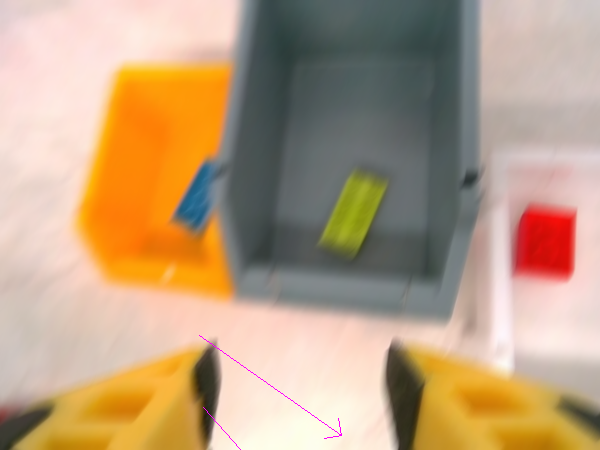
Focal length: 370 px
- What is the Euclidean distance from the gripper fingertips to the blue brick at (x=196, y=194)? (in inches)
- 10.0 inches
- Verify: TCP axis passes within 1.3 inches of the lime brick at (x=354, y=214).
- No
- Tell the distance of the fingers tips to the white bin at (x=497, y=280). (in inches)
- 6.7 inches
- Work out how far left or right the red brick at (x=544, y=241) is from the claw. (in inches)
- Right: 7.0 inches
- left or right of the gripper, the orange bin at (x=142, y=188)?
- Left
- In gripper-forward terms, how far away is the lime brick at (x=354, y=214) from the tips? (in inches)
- 8.0 inches
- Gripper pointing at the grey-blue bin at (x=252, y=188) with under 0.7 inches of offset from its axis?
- No
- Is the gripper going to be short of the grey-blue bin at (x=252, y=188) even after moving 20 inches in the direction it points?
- No
